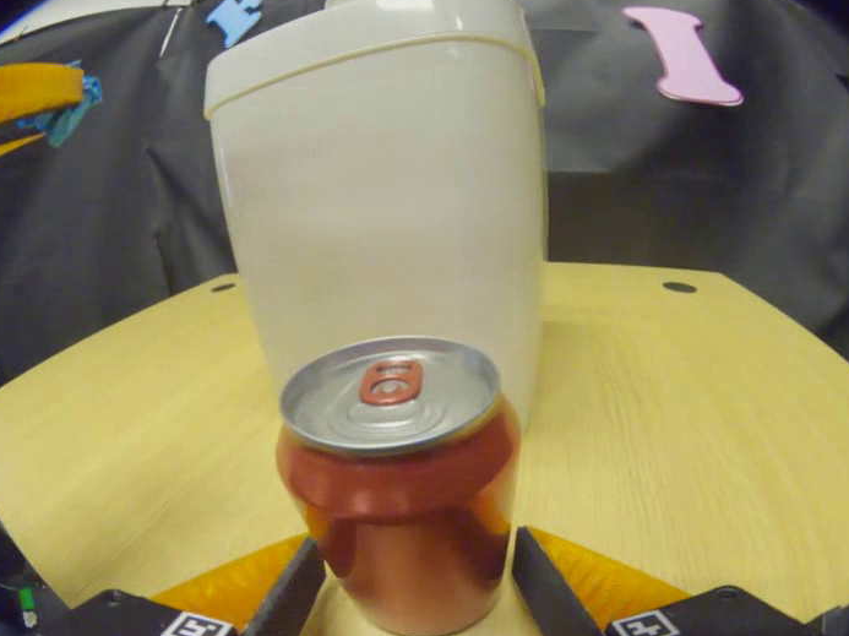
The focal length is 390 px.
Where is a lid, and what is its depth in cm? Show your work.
Pixel: (358, 413)
Endpoints: (282, 409), (498, 382)
Size in pixels = sqrt((498 - 282)^2 + (409 - 382)^2) = 218 px
Real size ≈ 5.6 cm
Distance = focal length * real size / size in pixels = 390 * 5.6 / 218 = 10.0 cm
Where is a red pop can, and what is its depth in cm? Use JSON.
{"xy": [396, 454], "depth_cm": 8.1}
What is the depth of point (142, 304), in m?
0.94
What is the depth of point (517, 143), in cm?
15.6
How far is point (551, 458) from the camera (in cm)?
21.4
